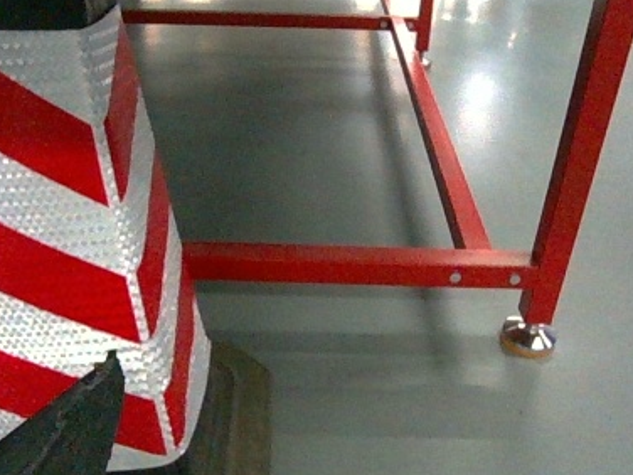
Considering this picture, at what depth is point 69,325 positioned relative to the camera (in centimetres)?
57.0

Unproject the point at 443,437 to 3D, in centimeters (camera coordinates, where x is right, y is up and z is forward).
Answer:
(15.5, -24.3, 82.0)

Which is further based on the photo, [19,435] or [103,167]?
[103,167]

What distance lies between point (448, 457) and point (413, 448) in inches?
1.66

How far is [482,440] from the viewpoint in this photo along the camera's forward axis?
820mm

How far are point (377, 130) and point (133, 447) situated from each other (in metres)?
1.120

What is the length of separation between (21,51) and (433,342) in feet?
2.214

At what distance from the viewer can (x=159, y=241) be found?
0.616 m

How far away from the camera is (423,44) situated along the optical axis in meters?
1.979

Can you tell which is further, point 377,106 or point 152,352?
point 377,106

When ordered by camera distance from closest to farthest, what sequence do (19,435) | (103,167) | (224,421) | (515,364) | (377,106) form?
(19,435), (103,167), (224,421), (515,364), (377,106)

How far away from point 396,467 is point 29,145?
53.2 cm

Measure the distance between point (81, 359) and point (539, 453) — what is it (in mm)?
542

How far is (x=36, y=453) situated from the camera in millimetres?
80

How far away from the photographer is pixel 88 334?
576mm

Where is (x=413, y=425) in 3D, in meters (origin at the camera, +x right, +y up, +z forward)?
(0.120, -0.232, 0.834)

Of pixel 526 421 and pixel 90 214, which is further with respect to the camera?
pixel 526 421

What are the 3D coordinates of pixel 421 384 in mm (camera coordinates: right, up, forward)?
(139, -195, 893)

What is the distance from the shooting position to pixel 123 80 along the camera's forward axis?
0.545 metres

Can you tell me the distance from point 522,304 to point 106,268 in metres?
0.604

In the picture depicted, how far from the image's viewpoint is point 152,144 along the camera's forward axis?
0.612 meters

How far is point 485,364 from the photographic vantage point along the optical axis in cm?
92.7

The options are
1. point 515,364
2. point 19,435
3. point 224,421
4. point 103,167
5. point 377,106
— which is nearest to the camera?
point 19,435
